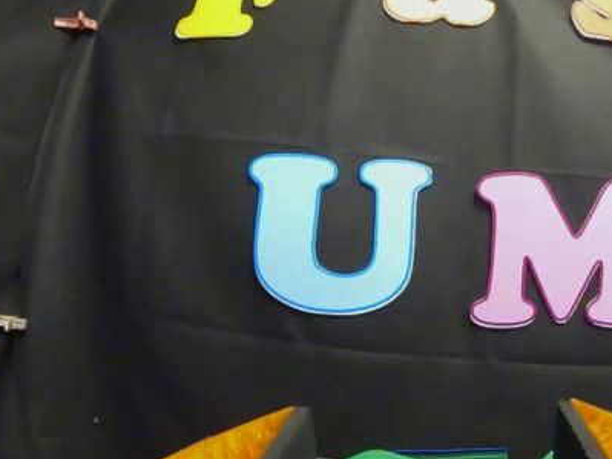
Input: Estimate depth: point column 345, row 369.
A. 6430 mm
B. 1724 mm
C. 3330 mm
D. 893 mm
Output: D
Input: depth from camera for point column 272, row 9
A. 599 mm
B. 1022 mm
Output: B
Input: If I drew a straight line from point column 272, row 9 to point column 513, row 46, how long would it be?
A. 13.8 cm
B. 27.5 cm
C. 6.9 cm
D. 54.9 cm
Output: D
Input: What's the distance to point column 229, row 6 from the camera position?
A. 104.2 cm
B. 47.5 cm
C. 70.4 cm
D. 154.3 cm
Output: A
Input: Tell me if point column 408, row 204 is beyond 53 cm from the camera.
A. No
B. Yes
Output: B
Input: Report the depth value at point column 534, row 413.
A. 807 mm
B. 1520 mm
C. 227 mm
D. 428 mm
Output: A
